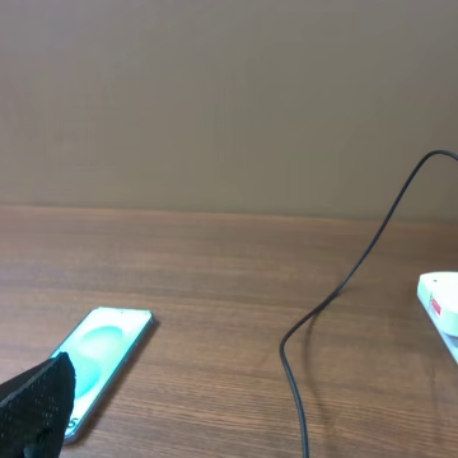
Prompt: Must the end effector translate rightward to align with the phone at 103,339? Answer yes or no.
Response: no

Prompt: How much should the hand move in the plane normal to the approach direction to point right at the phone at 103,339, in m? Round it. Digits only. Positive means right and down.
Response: [-0.16, 0.18]

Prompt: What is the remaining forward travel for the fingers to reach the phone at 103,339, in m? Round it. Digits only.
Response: 0.23

